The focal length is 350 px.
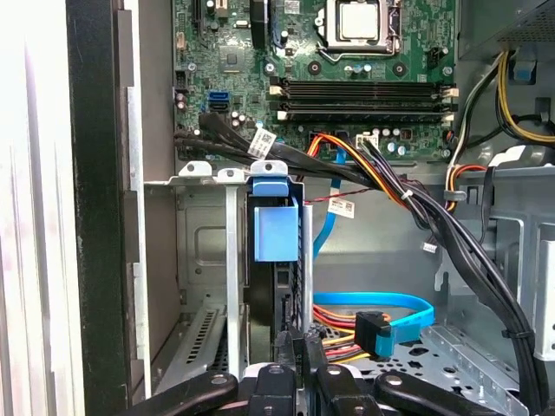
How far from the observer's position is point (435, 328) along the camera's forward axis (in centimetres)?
31.1

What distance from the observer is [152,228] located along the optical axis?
238mm

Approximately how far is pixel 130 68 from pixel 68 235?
22.8 cm

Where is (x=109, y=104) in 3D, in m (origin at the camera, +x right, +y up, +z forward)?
(-0.068, 0.045, 0.140)

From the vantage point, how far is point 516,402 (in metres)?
0.19

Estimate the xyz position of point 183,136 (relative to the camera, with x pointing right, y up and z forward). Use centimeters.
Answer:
(-7.2, 5.9, 26.6)

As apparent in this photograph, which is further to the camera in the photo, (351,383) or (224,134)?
(224,134)

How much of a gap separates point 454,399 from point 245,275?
0.10 m

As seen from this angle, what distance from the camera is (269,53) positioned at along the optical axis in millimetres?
293

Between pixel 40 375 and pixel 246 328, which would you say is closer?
pixel 246 328

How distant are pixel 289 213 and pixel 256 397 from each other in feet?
0.28

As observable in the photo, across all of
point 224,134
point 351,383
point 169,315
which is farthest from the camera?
point 169,315

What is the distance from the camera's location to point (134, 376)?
0.506 ft

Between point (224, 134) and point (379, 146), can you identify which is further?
point (379, 146)

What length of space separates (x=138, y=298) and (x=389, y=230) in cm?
24.7

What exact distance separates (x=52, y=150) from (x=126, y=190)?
217 millimetres

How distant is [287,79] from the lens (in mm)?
294

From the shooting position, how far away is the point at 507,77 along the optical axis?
31.5cm

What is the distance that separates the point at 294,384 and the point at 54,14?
0.36 m

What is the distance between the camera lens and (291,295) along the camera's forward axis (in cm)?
17.4

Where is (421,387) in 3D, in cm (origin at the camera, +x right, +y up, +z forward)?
(4.4, -5.3, 10.4)

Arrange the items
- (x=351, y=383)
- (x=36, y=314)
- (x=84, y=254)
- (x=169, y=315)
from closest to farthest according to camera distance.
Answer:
(x=351, y=383) < (x=84, y=254) < (x=169, y=315) < (x=36, y=314)

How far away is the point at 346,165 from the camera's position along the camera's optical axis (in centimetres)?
25.6
